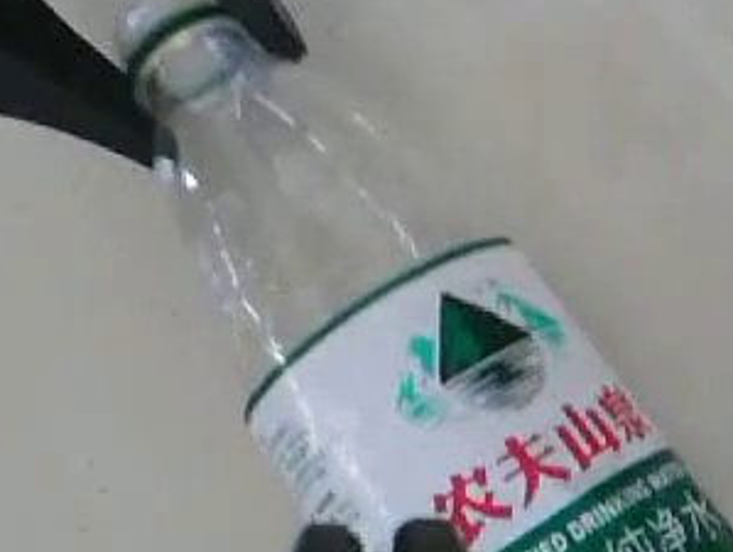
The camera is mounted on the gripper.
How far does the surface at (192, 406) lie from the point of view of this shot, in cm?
29.9 cm

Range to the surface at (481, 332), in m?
0.222 m

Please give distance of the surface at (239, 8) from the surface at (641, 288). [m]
0.108 m

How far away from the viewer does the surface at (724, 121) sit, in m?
0.272 m

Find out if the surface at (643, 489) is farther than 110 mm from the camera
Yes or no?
Yes

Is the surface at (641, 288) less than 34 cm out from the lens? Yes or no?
Yes

